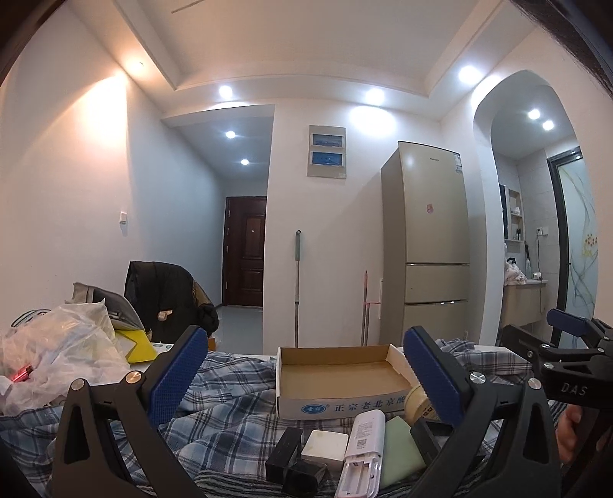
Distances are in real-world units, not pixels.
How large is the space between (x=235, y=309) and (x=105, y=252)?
2.963 metres

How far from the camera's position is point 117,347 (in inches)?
11.26

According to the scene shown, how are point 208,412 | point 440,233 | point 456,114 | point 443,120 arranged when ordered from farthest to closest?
point 443,120 → point 456,114 → point 440,233 → point 208,412

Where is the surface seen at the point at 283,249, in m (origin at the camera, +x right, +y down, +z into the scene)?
(-0.180, -0.075, 1.828)

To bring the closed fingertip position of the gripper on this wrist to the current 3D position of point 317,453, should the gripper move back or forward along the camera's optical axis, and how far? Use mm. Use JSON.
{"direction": "forward", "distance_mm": 54}

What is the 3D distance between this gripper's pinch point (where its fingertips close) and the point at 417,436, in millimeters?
196

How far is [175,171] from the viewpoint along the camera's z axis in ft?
7.876

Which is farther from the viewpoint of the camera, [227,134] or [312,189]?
[227,134]

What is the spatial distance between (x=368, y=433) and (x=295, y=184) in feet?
6.025

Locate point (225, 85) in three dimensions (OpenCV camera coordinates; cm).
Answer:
(-72.5, -154.7, 158.7)

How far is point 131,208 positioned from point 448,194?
255.8 centimetres

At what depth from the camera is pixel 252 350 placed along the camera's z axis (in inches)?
90.00

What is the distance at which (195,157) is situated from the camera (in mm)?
2894

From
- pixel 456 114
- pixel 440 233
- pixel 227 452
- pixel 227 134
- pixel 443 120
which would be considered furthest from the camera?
pixel 227 134

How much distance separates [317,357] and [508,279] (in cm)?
194.6

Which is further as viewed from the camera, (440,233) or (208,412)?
(440,233)

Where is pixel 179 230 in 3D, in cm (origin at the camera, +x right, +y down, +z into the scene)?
(-161.8, -35.7, 268.3)

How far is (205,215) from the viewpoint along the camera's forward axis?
3496mm

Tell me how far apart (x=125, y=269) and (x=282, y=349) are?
1955 mm

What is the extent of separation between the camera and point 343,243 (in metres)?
1.833

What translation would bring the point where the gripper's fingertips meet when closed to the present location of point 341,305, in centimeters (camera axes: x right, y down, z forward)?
(27.2, 33.3, 167.6)

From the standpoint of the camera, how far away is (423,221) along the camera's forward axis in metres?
1.353

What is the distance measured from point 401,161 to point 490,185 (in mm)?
894

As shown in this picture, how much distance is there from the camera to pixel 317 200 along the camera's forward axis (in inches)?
72.64

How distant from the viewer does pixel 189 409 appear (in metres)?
0.239

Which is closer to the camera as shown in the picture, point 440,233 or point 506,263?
point 440,233

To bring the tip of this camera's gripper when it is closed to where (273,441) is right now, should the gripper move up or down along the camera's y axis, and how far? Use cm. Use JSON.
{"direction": "down", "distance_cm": 19.1}
